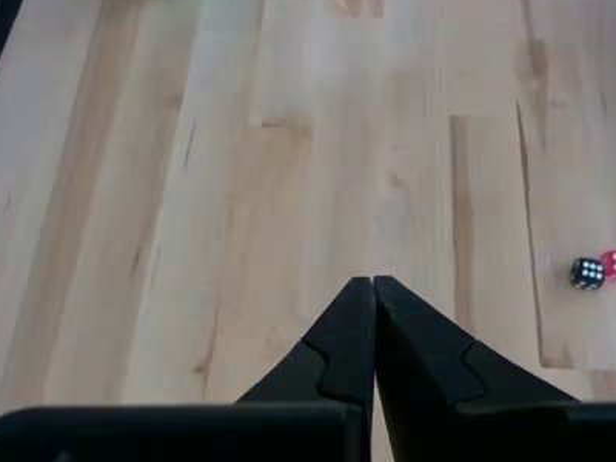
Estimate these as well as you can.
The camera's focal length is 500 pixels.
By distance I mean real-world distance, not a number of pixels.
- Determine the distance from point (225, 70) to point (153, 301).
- Around 0.163m.
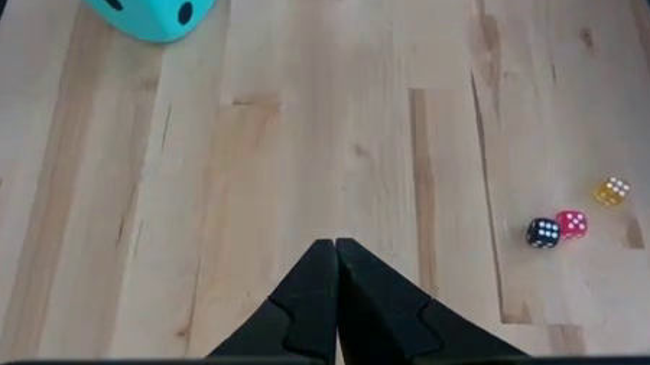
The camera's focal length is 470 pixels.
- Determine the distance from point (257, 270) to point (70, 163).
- Around 0.151m.
